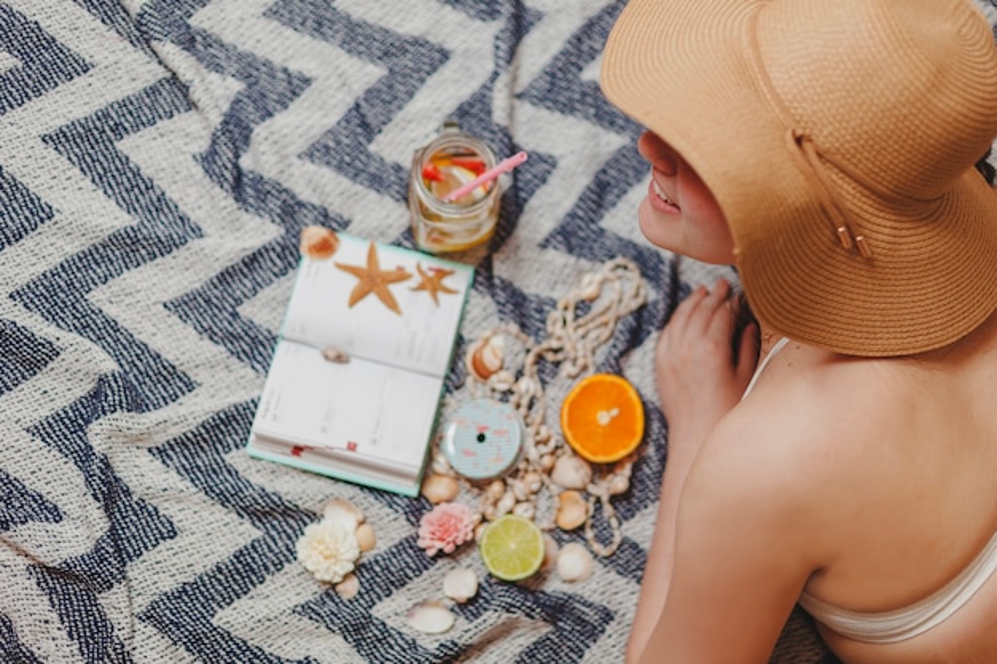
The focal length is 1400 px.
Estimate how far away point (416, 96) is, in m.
1.179
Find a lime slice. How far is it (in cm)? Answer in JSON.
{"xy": [512, 548], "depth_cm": 111.1}
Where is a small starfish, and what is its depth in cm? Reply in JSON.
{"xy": [375, 281], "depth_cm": 114.0}
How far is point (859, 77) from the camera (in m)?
0.798
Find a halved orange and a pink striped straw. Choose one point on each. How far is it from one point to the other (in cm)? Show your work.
Halved orange: at (602, 417), depth ≈ 113.8 cm
Pink striped straw: at (486, 177), depth ≈ 107.7 cm
Offset across the image ≈ 21.1 cm
Depth offset = 113.8 − 107.7 = 6.1 cm
Distance = √(offset across the image² + depth offset²) = √(21.1² + 6.1²) = 22.0 cm
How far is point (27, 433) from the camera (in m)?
1.103
